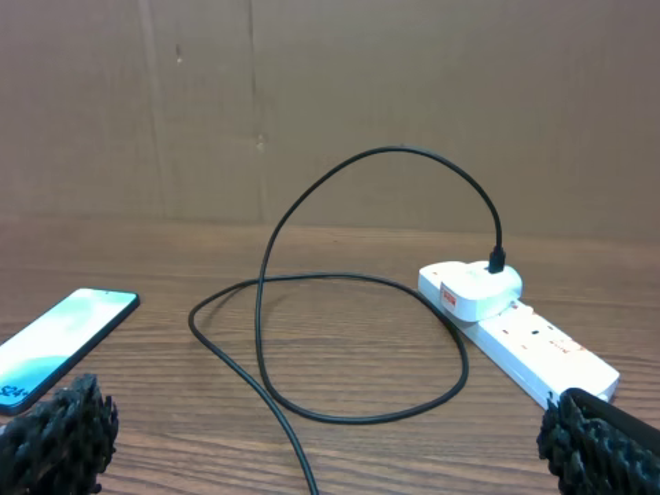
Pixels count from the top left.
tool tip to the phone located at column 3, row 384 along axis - 0.20 m
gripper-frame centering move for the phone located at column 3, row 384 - 0.26 m left / 0.17 m down
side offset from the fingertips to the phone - 0.26 m left
